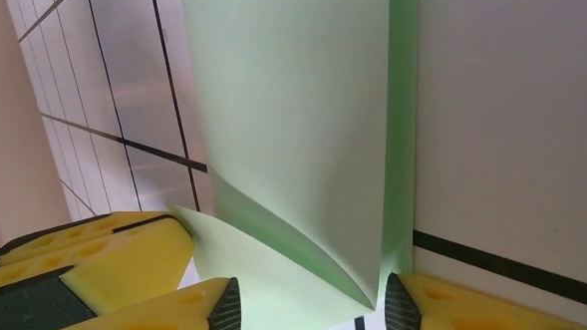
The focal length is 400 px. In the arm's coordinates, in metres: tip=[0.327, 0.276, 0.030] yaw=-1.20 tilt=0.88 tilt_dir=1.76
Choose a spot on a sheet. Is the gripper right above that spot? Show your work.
Sheet: at (296, 87)
Going straight down, the gripper lands at: (357, 270)
Error right in the picture ≈ -0.023 m
Error up in the picture ≈ 0.045 m
Picture right, in the arm's axes = (cos(yaw), sin(yaw)) = (cos(-1.20), sin(-1.20)) = (0.362, -0.932)
Picture up, in the arm's axes = (-sin(yaw), cos(yaw)) = (0.932, 0.362)
Move = error right × picture right + error up × picture up = -0.023 × (0.362, -0.932) + 0.045 × (0.932, 0.362) = (0.034, 0.038) m
Target = tip + move = (0.327, 0.276) + (0.034, 0.038) = (0.361, 0.314) m
Distance to move = √(0.034² + 0.038²) = 0.051 m
Lined up (within 0.02 m)? 0.051 ≥ 0.02, so no
